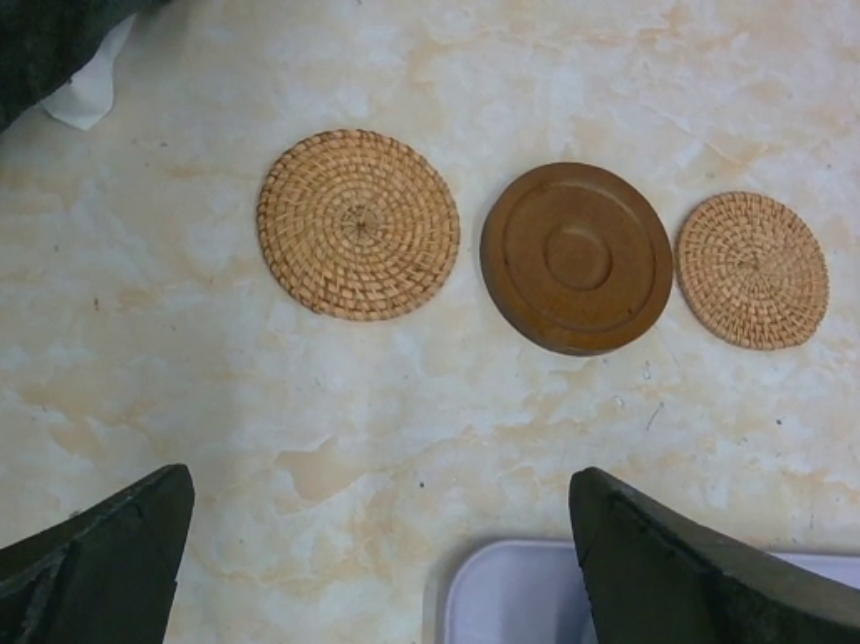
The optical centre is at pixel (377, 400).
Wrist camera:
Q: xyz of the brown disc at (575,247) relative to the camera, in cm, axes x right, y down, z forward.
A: 10.9, -8.4, 35.9
